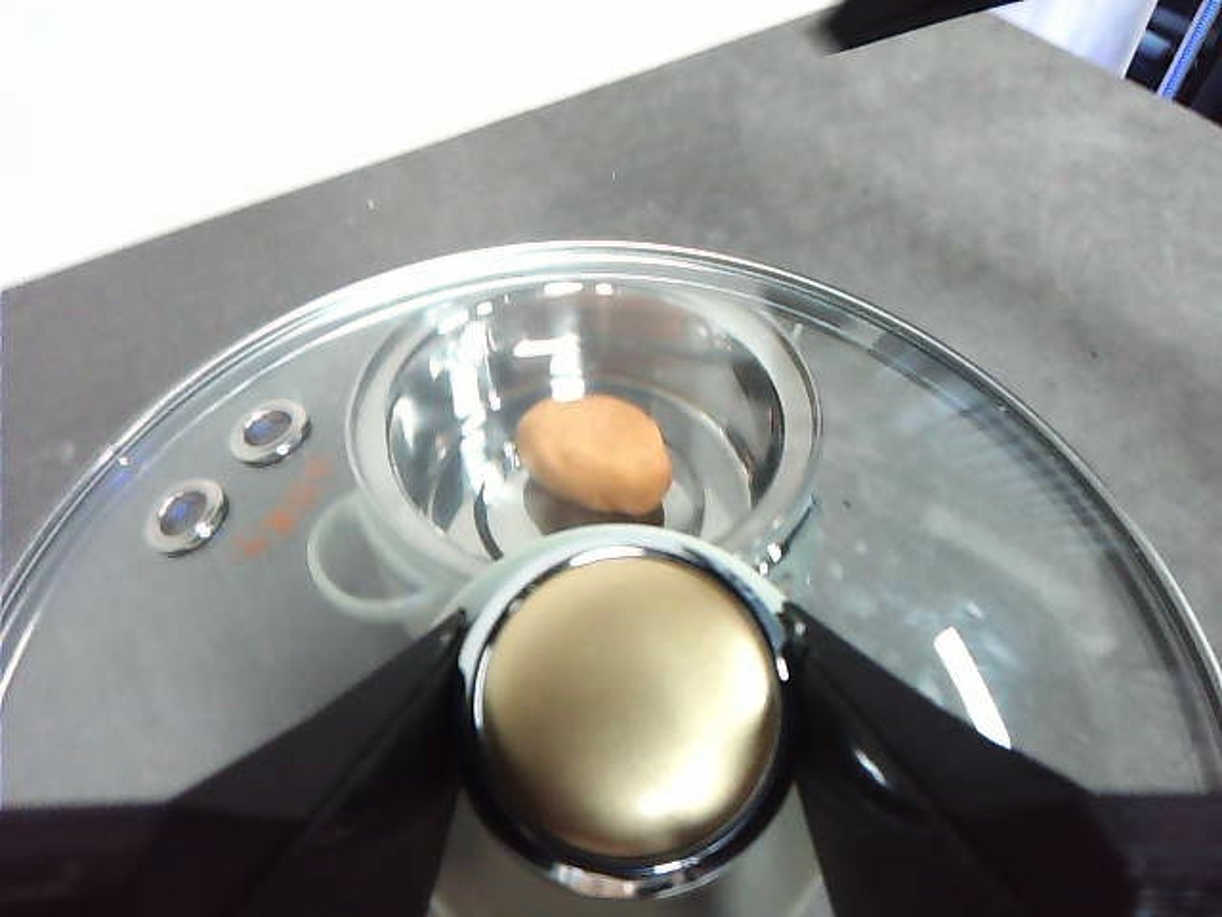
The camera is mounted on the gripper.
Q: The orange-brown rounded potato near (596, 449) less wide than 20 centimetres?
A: Yes.
